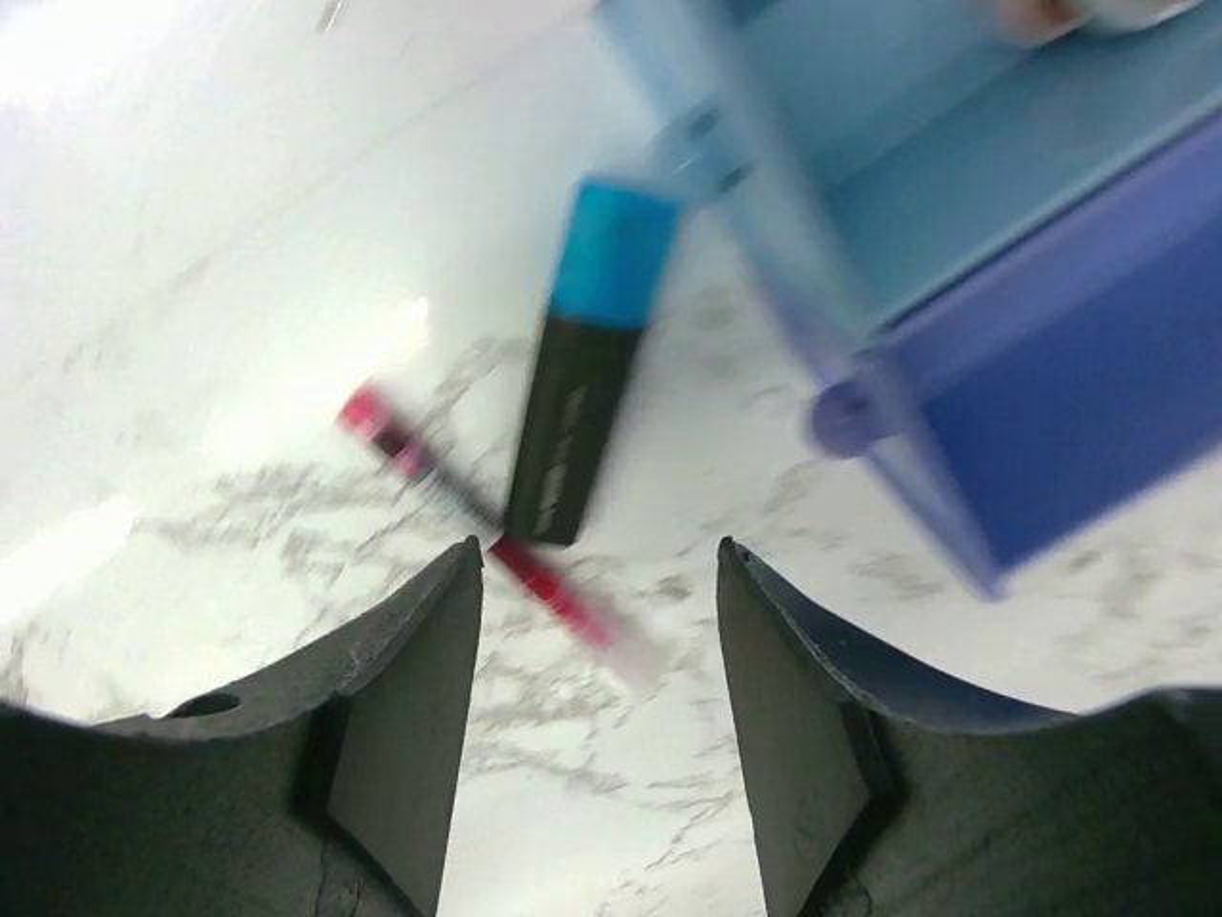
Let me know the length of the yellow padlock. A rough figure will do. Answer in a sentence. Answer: I don't see any yellow padlock in this image.
